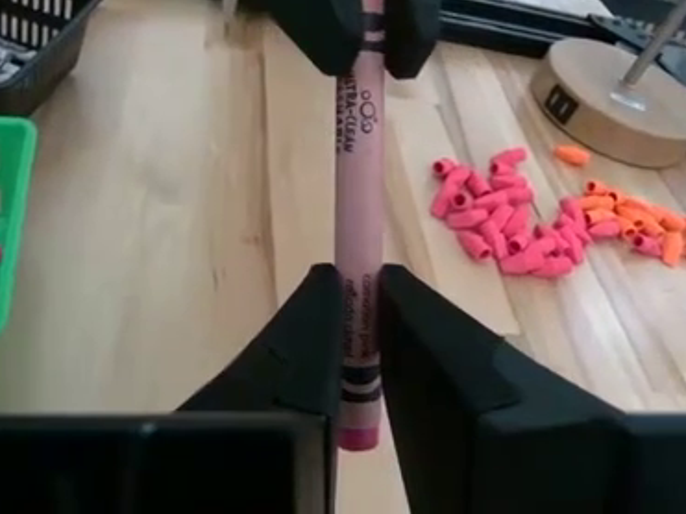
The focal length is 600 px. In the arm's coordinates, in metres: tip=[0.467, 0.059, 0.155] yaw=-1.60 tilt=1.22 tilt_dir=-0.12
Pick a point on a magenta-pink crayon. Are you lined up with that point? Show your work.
Magenta-pink crayon: pixel (352, 145)
Where the gripper would land if lowered straight down: (367, 286)
Gap right in the picture ≈ -0.008 m
Gap up in the picture ≈ 0.014 m
Picture right, in the arm's axes = (cos(yaw), sin(yaw)) = (cos(-1.60), sin(-1.60)) = (-0.029, -1.000)
Picture up, in the arm's axes = (-sin(yaw), cos(yaw)) = (1.000, -0.029)
Move = gap right * picture right + gap up * picture up = -0.008 * (-0.029, -1.000) + 0.014 * (1.000, -0.029) = (0.014, 0.008) m
Goal = tip + move = (0.467, 0.059) + (0.014, 0.008) = (0.481, 0.067) m
Length of the move = sqrt(0.014^2 + 0.008^2) = 0.016 m
Lined up (within 0.02 m)? 0.016 < 0.02, so yes
